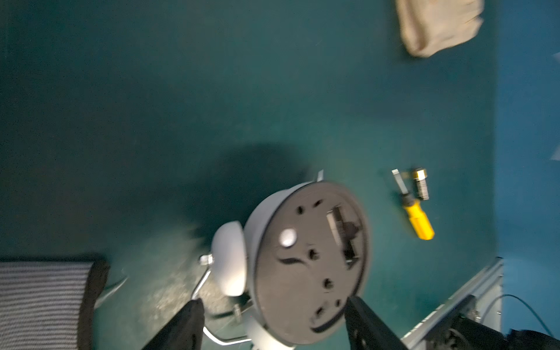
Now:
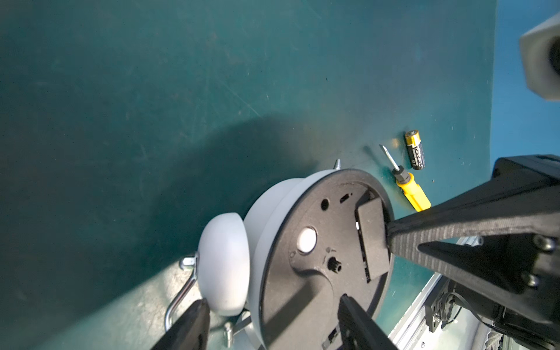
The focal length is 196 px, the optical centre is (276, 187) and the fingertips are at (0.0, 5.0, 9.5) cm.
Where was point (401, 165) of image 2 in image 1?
[408, 191]
